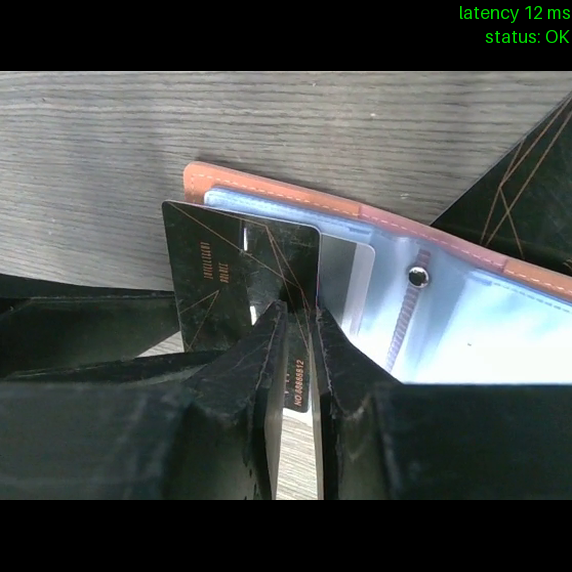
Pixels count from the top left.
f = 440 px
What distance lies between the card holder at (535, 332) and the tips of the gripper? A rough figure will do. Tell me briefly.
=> Right now, the card holder at (535, 332) is 0.07m from the gripper tips.
